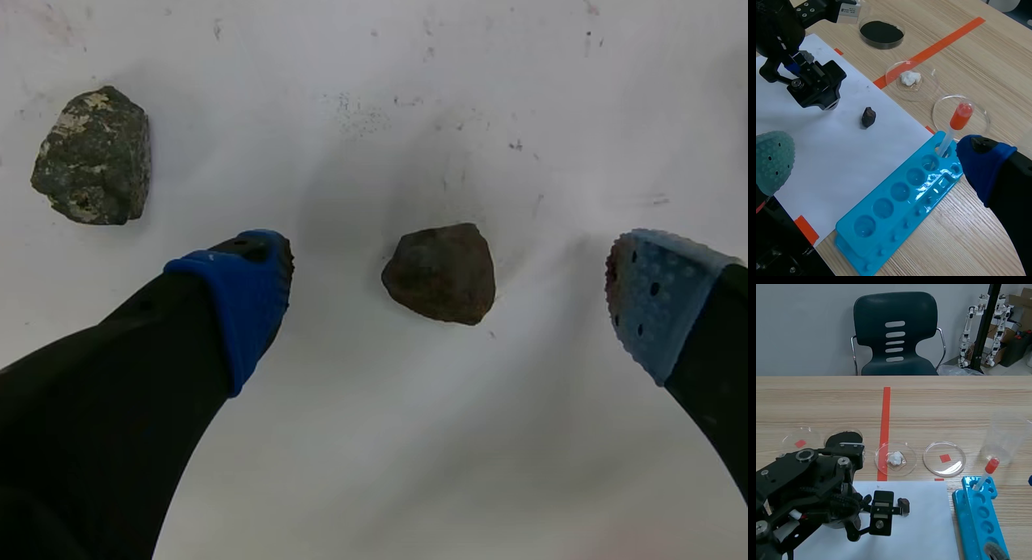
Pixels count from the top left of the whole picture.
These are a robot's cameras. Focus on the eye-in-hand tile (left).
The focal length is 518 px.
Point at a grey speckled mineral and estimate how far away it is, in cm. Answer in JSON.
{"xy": [90, 154], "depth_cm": 9.8}
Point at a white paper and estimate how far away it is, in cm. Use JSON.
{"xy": [415, 36], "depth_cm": 10.6}
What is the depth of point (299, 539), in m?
0.165
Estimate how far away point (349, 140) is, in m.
0.114
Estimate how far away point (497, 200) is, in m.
0.120
